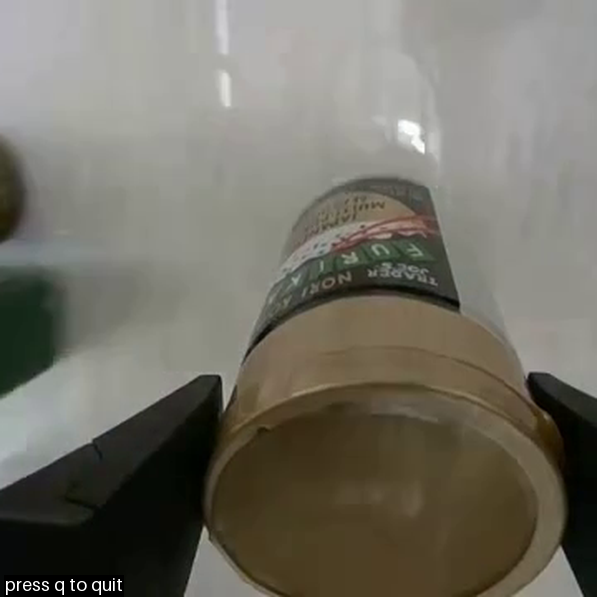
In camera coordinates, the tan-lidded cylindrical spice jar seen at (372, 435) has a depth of 3 inches.
